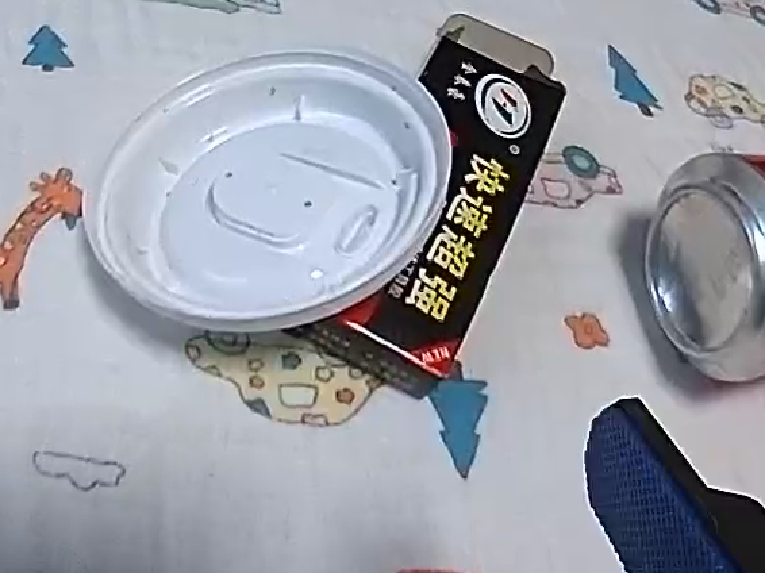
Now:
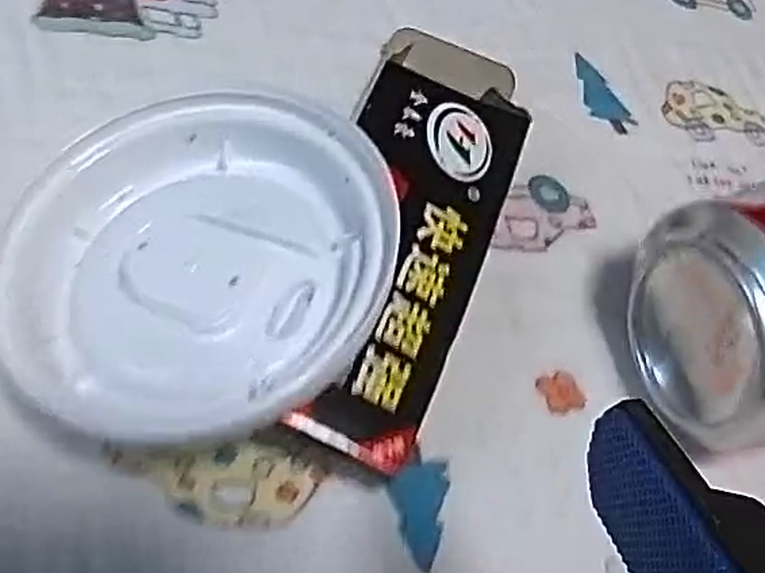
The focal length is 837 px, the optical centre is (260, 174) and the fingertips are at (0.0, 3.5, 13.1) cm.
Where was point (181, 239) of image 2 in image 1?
[263, 170]
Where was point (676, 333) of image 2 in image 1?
[685, 263]
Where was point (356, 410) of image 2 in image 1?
[408, 318]
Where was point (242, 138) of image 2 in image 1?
[317, 93]
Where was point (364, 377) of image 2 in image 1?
[416, 291]
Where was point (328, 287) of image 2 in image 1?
[388, 213]
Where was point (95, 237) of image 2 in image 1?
[186, 169]
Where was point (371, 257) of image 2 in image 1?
[425, 189]
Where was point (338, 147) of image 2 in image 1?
[401, 100]
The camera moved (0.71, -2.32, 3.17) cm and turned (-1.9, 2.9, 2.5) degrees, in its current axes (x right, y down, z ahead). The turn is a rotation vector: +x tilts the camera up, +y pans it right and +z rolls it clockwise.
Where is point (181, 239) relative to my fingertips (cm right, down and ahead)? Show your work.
Same point in image 1: (263, 170)
Lens distortion: small
Without the rotation = (263, 170) rotated by (1.9, -2.9, -2.5) degrees = (220, 143)
Disparity in y = 143 − 239 = -96 px
Pixels from centre = 143 − 174 = -31 px
Depth = (focal length × move down − pixels from centre × move ahead) ÷ disparity = (837 × (-2.32) − (-31) × 3.17) ÷ (-96) = (-1941.84 − (-98.27)) ÷ (-96) = -1843.57 ÷ (-96) = 19.2 cm
Right of the camera = (x − centre x) × depth ÷ focal length = (181 − 260) × 19.2 ÷ 837 = -1.8 cm
Down from the camera = (y − centre y) × depth ÷ focal length = (239 − 174) × 19.2 ÷ 837 = 1.5 cm
From the fingertips = (right, down, depth) − fingertips = (-1.8, 1.5, 19.2) − (0.0, 3.5, 13.1) = (-1.8, -2.0, 6.1) cm
Between the fingers? no
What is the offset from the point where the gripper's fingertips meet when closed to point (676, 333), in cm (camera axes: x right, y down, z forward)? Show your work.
Same point in image 1: (685, 263)
Lens distortion: significant, but it mostly cancels in the depth
Without the rotation = (685, 263) rotated by (1.9, -2.9, -2.5) degrees = (635, 216)
Disparity in y = 216 − 333 = -117 px
Pixels from centre = 216 − 174 = 42 px
Depth = (focal length × move down − pixels from centre × move ahead) ÷ disparity = (837 × (-2.32) − 42 × 3.17) ÷ (-117) = (-1941.84 − 133.14) ÷ (-117) = -2074.98 ÷ (-117) = 17.7 cm
Right of the camera ≈ 9.8 cm
Down from the camera ≈ 3.7 cm
From the fingertips = (right, down, depth) − fingertips = (9.8, 3.7, 17.7) − (0.0, 3.5, 13.1) = (9.8, 0.2, 4.6) cm
Between the fingers? no
